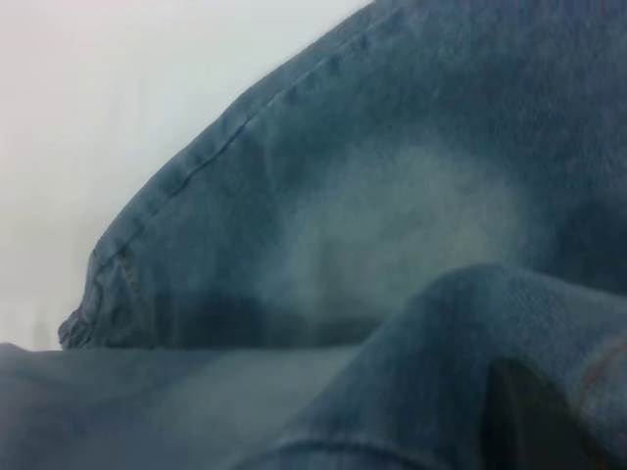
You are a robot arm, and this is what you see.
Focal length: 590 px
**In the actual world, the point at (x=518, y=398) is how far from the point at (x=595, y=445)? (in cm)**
About 1.4 centimeters.

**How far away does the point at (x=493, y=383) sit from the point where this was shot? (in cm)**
12.1 centimeters or so.

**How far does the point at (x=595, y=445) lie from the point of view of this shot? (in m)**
Looks like 0.097 meters.

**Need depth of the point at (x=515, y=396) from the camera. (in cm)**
Looks like 10.8 centimeters.

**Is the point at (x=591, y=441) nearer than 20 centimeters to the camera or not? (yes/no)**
Yes

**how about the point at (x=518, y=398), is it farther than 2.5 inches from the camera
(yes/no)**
Yes

